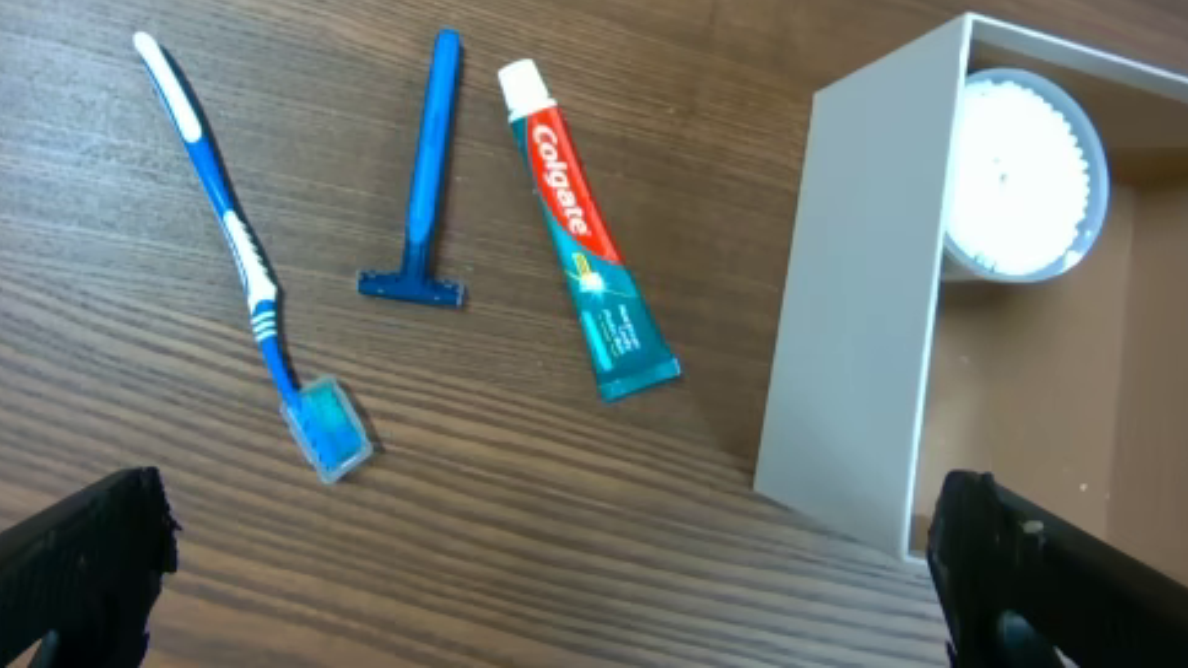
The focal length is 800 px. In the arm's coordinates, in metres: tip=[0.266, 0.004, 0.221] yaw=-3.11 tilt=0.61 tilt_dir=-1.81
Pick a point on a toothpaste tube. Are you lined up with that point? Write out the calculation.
Toothpaste tube: pixel (632, 357)
Spot straight below the gripper: (442, 384)
Offset right in the image: about 0.076 m
Offset up in the image: about 0.012 m
Image right, in the arm's axes = (cos(yaw), sin(yaw)) = (cos(-3.11), sin(-3.11)) = (-1.000, -0.032)
Image up, in the arm's axes = (-sin(yaw), cos(yaw)) = (0.032, -1.000)
Move = offset right * image right + offset up * image up = 0.076 * (-1.000, -0.032) + 0.012 * (0.032, -1.000) = (-0.076, -0.014) m
New position = tip + move = (0.266, 0.004) + (-0.076, -0.014) = (0.190, -0.010) m
Length of the move = sqrt((-0.076)^2 + (-0.014)^2) = 0.077 m
Lined up (within 0.02 m)? 0.077 >= 0.02, so no
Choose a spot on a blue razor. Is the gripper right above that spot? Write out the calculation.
Blue razor: pixel (408, 286)
Spot straight below the gripper: (442, 384)
Offset right in the image: about -0.015 m
Offset up in the image: about 0.038 m
Image right, in the arm's axes = (cos(yaw), sin(yaw)) = (cos(-3.11), sin(-3.11)) = (-1.000, -0.032)
Image up, in the arm's axes = (-sin(yaw), cos(yaw)) = (0.032, -1.000)
Move = offset right * image right + offset up * image up = -0.015 * (-1.000, -0.032) + 0.038 * (0.032, -1.000) = (0.016, -0.038) m
New position = tip + move = (0.266, 0.004) + (0.016, -0.038) = (0.282, -0.034) m
Length of the move = sqrt(0.016^2 + (-0.038)^2) = 0.041 m
Lined up (within 0.02 m)? 0.041 >= 0.02, so no
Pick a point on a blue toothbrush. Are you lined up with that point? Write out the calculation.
Blue toothbrush: pixel (315, 406)
Spot straight below the gripper: (442, 384)
Offset right in the image: about -0.048 m
Offset up in the image: about -0.007 m
Image right, in the arm's axes = (cos(yaw), sin(yaw)) = (cos(-3.11), sin(-3.11)) = (-1.000, -0.032)
Image up, in the arm's axes = (-sin(yaw), cos(yaw)) = (0.032, -1.000)
Move = offset right * image right + offset up * image up = -0.048 * (-1.000, -0.032) + (-0.007) * (0.032, -1.000) = (0.048, 0.009) m
New position = tip + move = (0.266, 0.004) + (0.048, 0.009) = (0.314, 0.013) m
Length of the move = sqrt(0.048^2 + 0.009^2) = 0.049 m
Lined up (within 0.02 m)? 0.049 >= 0.02, so no
